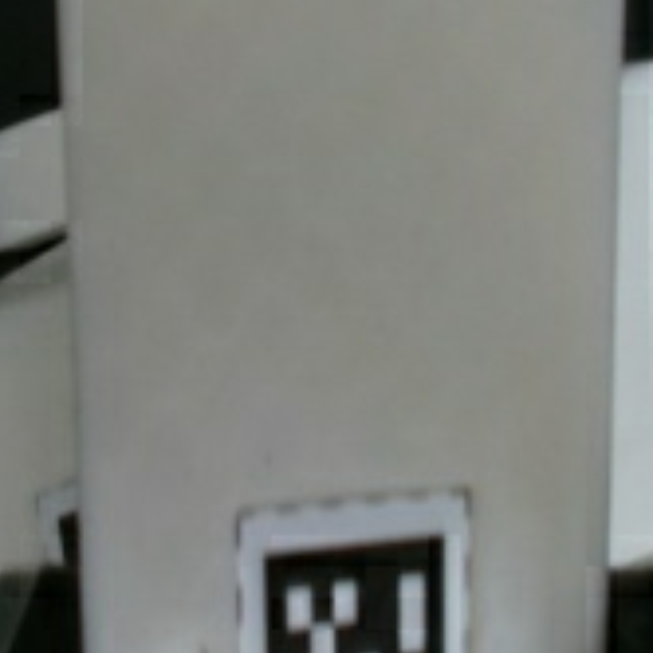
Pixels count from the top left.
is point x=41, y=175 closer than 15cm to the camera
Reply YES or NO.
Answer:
NO
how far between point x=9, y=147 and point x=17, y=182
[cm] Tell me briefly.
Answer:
The distance is about 0.7cm.
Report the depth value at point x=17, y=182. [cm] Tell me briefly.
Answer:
19.3cm, roughly.
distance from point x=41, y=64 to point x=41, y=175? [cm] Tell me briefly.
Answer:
It's about 2.4cm.
